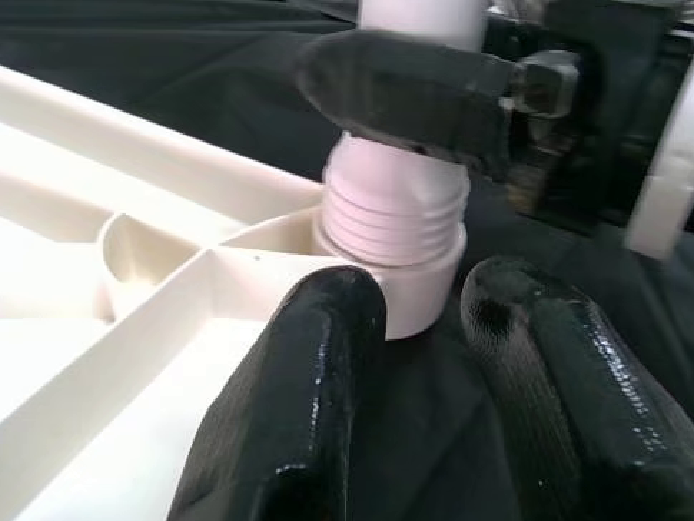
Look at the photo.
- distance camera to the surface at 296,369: 0.06 m
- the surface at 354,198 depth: 0.16 m
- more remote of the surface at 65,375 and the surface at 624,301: the surface at 624,301
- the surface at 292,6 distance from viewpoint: 0.49 m
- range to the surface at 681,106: 0.11 m
